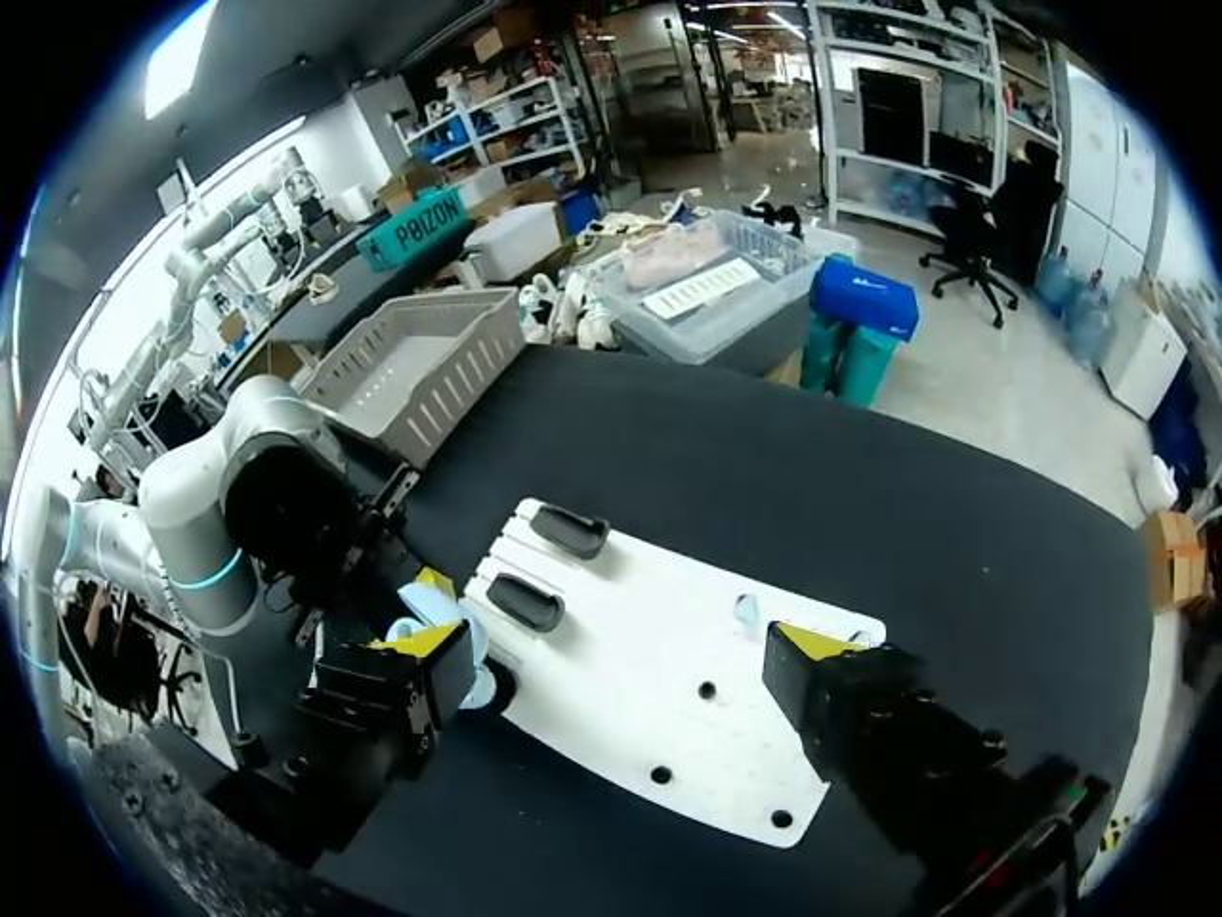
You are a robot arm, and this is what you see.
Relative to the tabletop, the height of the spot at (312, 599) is 13 centimeters.
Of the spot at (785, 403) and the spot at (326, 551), the spot at (326, 551) is higher.
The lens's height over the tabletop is 27 centimeters.
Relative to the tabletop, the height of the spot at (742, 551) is 0 centimeters.
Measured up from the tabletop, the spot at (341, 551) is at 13 centimeters.
